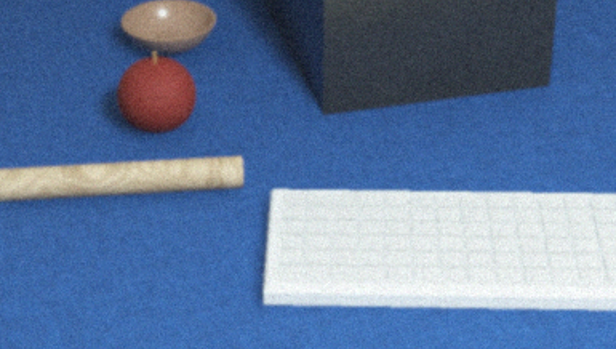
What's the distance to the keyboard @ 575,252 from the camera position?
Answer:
1.14 meters
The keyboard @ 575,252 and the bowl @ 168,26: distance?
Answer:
0.49 meters
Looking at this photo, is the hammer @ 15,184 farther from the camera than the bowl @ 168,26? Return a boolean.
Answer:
false
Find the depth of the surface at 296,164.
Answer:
1.27 meters
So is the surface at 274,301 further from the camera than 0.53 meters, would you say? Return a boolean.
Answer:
true
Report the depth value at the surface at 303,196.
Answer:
1.20 meters
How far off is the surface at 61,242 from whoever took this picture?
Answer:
1.18 meters
